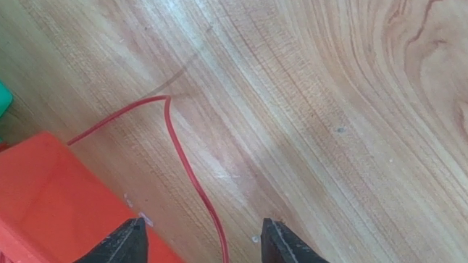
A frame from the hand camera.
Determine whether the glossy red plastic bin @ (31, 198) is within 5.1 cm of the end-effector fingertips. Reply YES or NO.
NO.

